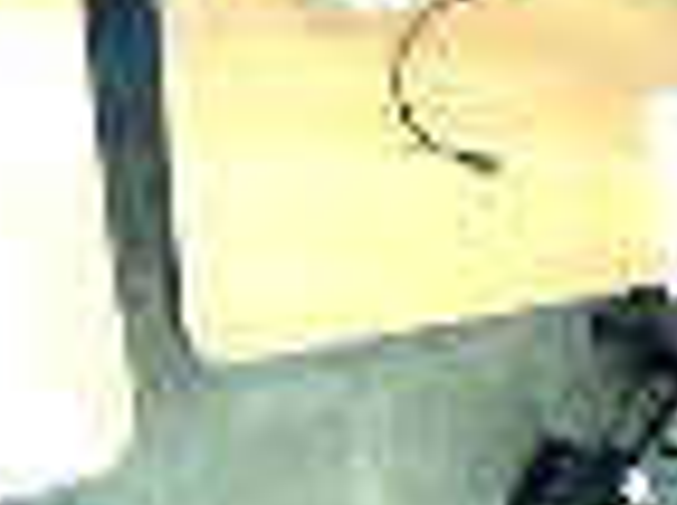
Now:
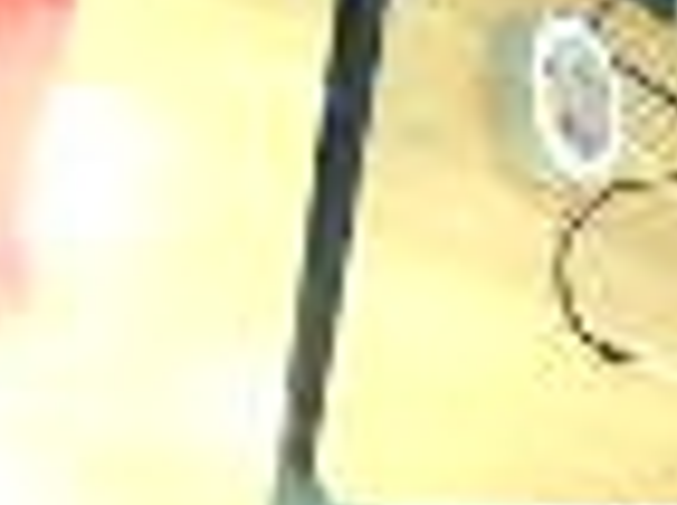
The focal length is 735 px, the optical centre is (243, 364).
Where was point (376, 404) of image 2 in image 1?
[237, 261]
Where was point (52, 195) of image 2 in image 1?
out of view
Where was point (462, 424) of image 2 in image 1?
[320, 262]
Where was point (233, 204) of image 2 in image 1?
[29, 147]
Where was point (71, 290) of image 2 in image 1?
out of view
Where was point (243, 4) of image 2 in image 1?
out of view
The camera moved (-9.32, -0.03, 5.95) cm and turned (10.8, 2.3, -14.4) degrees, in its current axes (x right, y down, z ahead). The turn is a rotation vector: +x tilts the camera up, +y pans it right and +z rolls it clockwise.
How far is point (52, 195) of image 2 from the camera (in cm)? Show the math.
Same point in image 1: out of view, so can't triangulate
Depth by eye ≈ 25.9 cm
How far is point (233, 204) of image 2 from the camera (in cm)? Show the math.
Same point in image 1: (29, 147)
Lens distortion: too large to triangulate
Depth by eye ≈ 29.9 cm
